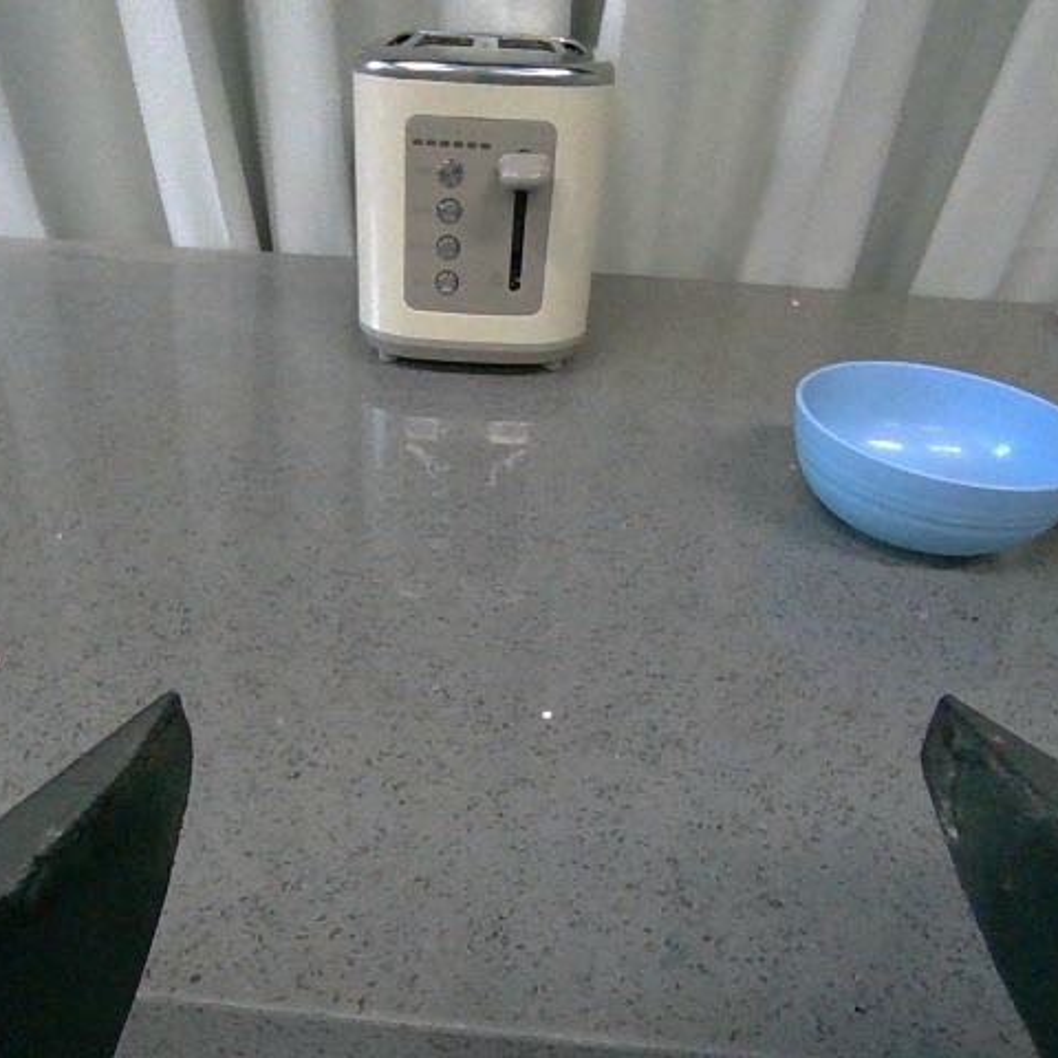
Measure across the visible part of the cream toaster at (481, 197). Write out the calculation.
Actual size ≈ 14.2 cm
Endpoints: (357, 192), (599, 203)
Apparent size = √((599 - 357)² + (203 - 192)²) = 242 px
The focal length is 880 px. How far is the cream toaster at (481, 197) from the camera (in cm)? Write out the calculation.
Distance from the camera = focal length · actual size / apparent size = 880 · 14.2 / 242 = 51.6 cm
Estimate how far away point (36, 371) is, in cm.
55.4
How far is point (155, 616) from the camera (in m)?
0.35
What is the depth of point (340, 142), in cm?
73.3
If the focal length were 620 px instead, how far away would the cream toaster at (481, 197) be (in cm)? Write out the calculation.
Distance from the camera = focal length · actual size / apparent size = 620 · 14.2 / 242 = 36.4 cm
